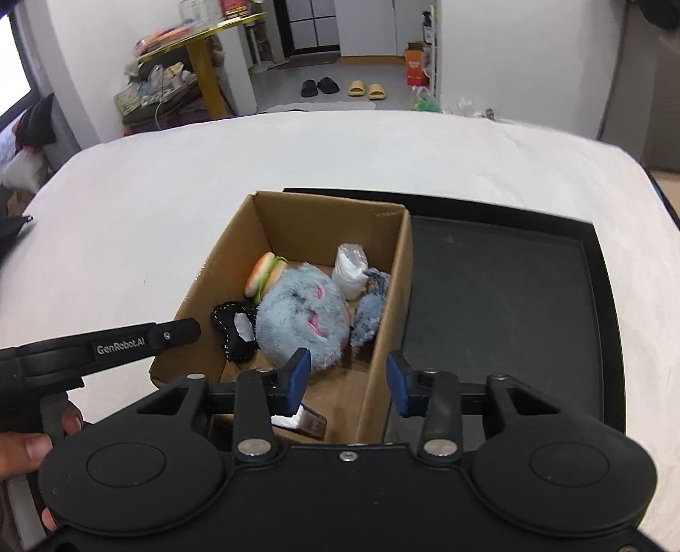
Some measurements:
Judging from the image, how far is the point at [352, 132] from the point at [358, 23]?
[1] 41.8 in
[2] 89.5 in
[2] 89.5 in
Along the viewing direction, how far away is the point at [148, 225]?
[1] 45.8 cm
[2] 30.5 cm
[1] 45.8 cm
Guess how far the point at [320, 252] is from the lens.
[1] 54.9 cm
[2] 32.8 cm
[2] 32.8 cm
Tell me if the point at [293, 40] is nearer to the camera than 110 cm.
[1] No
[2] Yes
[1] No
